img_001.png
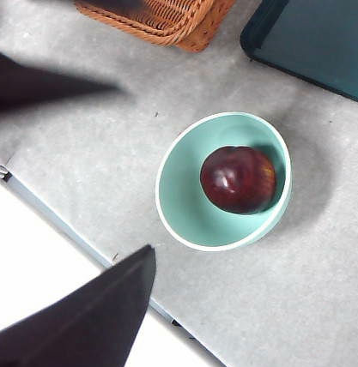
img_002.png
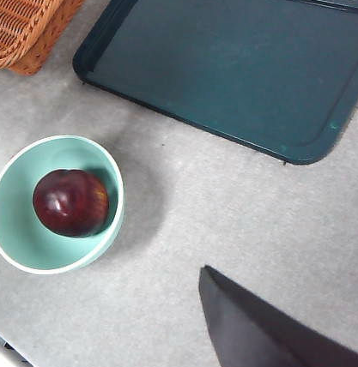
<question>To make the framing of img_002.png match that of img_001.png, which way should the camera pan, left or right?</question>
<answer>left</answer>
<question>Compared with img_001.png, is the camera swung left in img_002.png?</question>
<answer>no</answer>
